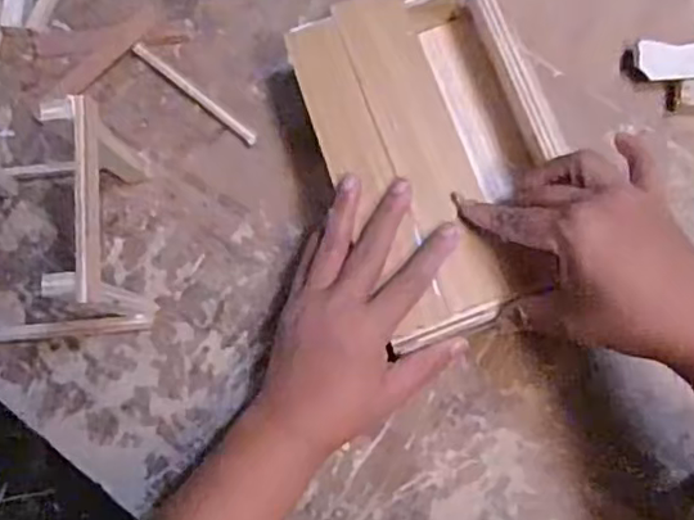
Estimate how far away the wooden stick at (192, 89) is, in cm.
52.4
